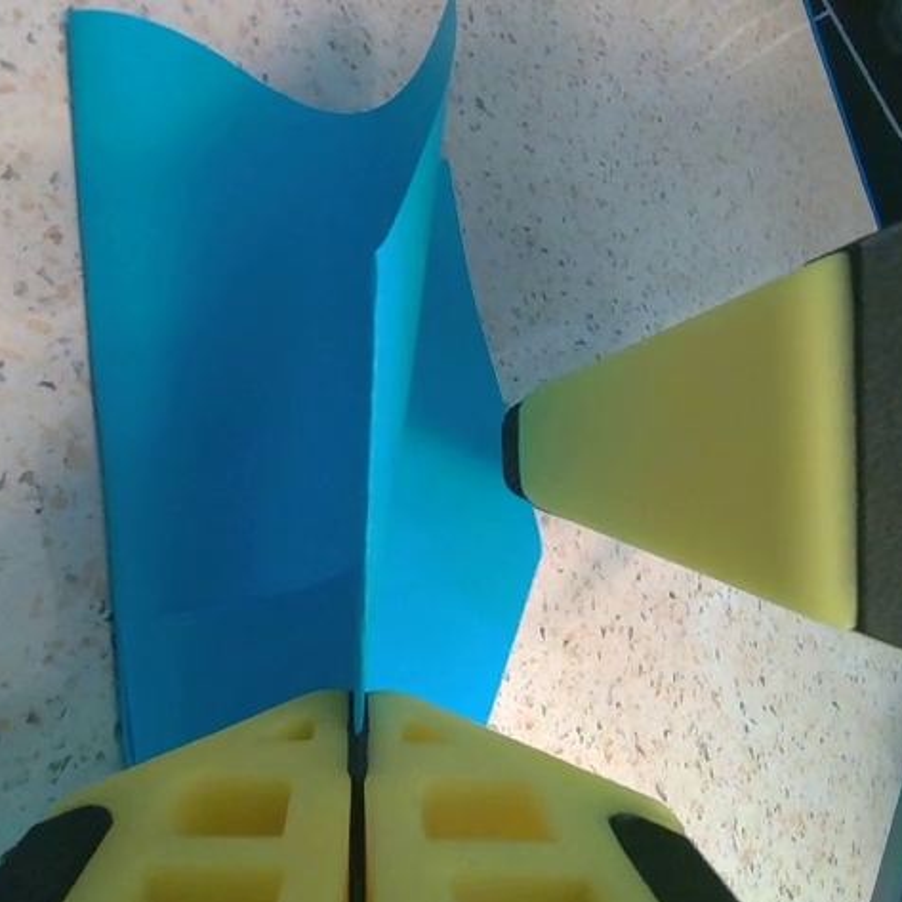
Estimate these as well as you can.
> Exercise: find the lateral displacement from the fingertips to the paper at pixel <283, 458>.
1.4 cm to the left
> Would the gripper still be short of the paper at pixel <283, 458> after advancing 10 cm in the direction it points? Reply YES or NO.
NO
